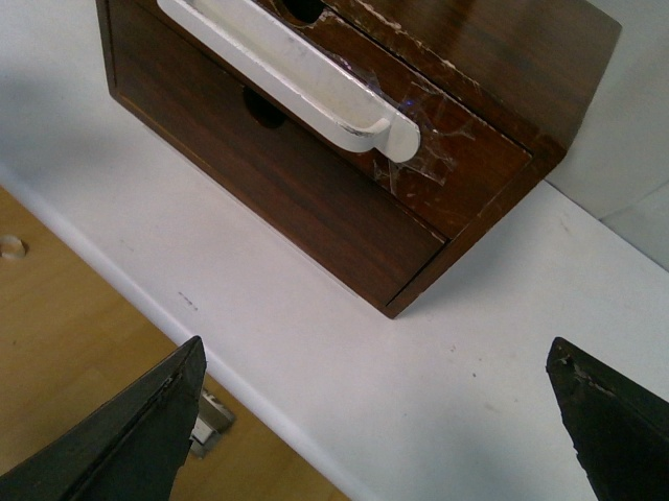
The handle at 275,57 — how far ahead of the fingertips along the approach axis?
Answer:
It's 20.9 cm.
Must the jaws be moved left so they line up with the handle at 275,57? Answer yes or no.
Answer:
yes
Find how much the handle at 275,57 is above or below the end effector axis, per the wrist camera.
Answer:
Should be 4.7 cm up.
